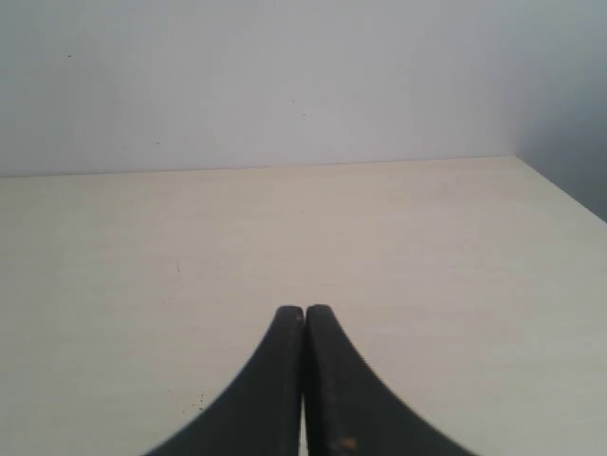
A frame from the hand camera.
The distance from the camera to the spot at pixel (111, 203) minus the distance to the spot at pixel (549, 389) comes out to 26 centimetres.
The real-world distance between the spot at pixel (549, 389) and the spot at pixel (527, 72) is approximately 46 centimetres.
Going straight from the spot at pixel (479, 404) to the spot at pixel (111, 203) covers 47 centimetres.
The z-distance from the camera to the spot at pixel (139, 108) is 63 centimetres.
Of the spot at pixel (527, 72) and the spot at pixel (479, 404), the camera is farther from the spot at pixel (527, 72).
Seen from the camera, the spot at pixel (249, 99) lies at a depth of 63 centimetres.
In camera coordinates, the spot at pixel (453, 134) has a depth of 68 centimetres.
